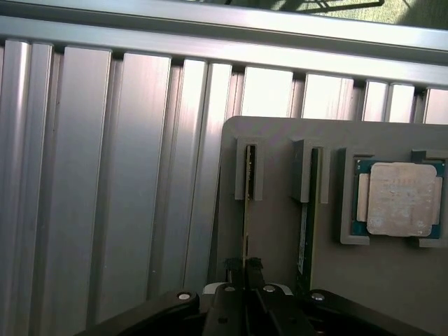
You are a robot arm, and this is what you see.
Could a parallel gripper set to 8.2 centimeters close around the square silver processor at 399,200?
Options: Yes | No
Yes
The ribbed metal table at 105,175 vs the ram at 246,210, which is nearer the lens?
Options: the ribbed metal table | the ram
the ram
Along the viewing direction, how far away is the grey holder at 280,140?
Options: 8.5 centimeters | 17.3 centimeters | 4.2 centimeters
17.3 centimeters
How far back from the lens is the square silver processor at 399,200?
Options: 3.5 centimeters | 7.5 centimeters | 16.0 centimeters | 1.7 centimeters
16.0 centimeters
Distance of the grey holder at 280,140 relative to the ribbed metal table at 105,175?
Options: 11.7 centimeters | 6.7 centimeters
11.7 centimeters
